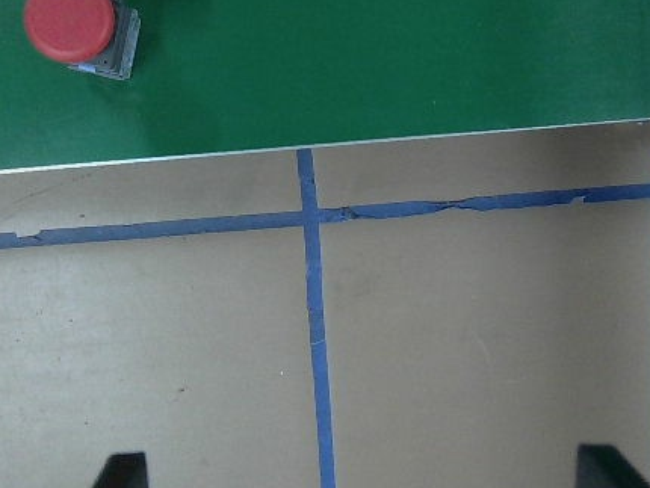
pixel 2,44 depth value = 0.37 m
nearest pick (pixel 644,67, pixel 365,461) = pixel 644,67
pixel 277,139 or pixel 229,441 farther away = pixel 229,441
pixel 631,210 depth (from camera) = 0.47 m
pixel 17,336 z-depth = 0.46 m
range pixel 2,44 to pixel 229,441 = 0.29 m
